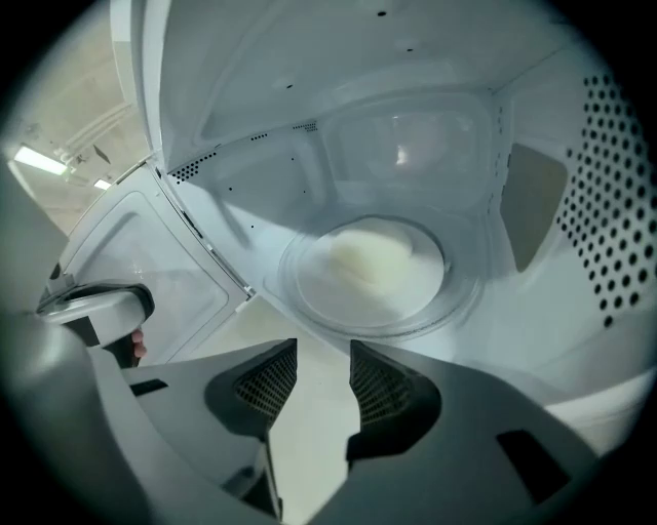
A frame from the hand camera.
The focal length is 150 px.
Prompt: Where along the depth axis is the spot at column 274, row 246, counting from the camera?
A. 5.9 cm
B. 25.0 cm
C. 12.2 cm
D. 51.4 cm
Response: B.

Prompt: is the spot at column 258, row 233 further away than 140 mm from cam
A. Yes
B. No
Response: A.

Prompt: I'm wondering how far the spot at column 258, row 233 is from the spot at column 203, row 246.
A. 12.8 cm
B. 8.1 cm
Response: B.

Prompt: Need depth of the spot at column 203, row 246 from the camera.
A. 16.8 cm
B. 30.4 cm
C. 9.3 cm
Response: A.

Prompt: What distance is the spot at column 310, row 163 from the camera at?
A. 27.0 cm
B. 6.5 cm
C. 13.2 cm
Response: A.

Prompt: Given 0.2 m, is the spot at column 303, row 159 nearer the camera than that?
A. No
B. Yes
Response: A.

